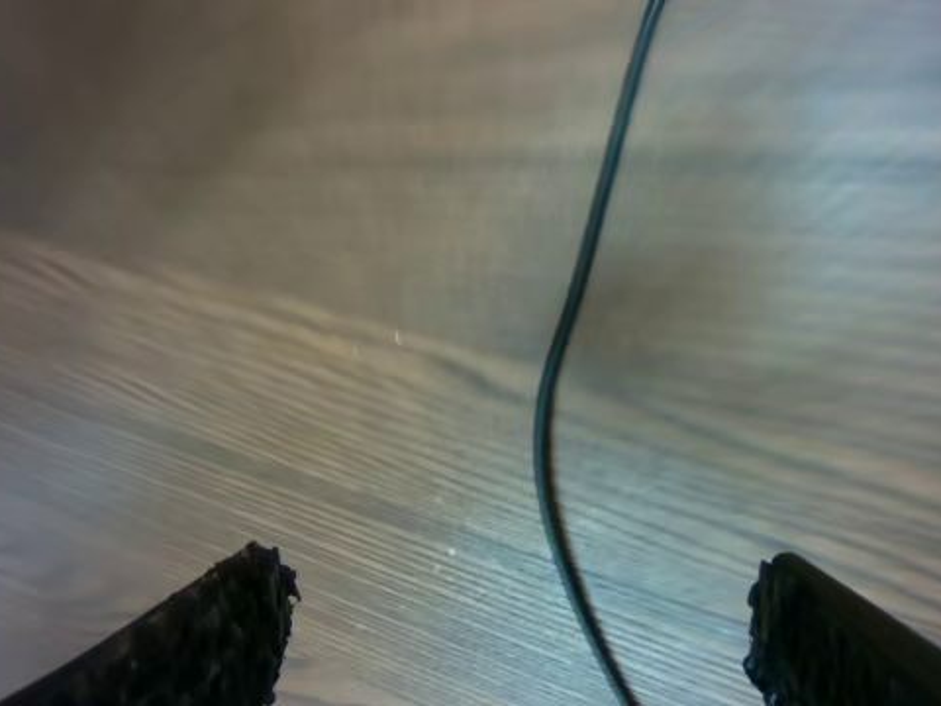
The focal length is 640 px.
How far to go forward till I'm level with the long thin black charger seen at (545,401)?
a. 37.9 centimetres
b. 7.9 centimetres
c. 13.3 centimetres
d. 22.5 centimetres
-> c.
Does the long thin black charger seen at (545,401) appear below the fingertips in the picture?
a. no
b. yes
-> a.
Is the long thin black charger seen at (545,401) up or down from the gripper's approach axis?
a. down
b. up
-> a.
